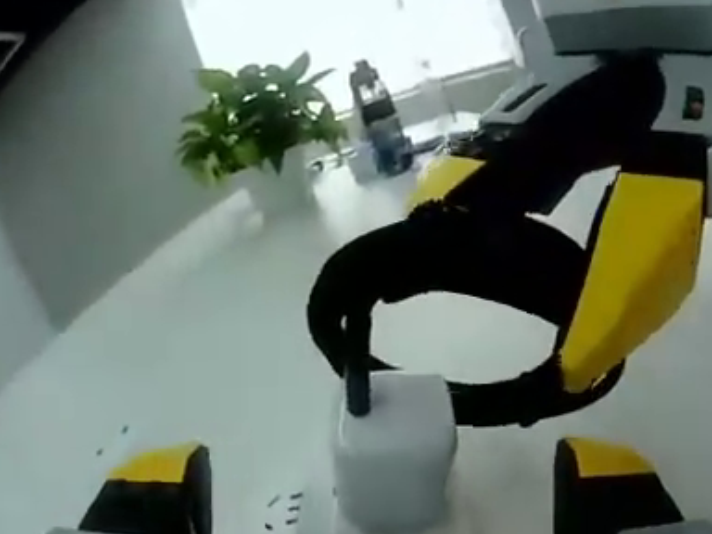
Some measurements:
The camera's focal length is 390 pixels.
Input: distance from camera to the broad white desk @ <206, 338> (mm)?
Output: 403 mm
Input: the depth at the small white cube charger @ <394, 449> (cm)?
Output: 10.1 cm
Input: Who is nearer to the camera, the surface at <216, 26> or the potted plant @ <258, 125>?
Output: the potted plant @ <258, 125>
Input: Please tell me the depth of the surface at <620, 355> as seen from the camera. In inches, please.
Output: 2.5 in
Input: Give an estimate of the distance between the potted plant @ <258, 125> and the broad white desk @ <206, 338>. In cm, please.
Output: 46.8 cm
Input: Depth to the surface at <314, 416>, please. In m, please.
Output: 0.237 m
